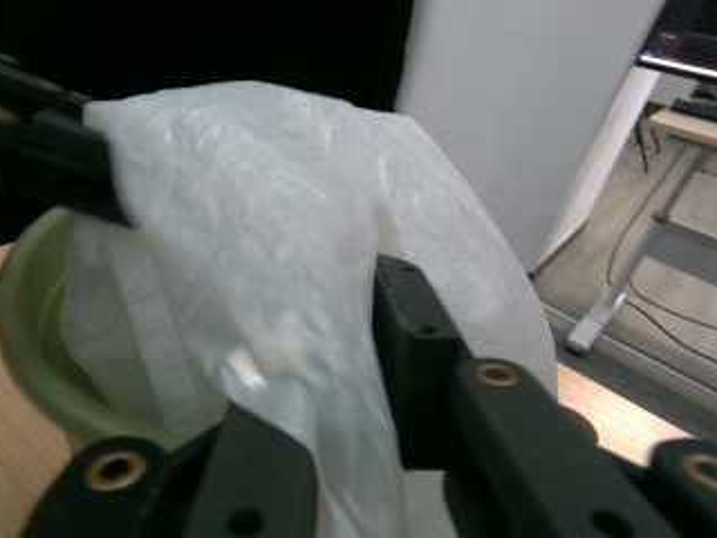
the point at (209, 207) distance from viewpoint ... 10 centimeters
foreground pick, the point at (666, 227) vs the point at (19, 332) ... the point at (19, 332)
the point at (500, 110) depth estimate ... 169 centimeters
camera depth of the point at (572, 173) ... 168 centimeters
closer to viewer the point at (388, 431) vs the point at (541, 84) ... the point at (388, 431)
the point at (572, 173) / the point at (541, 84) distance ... 31 centimeters
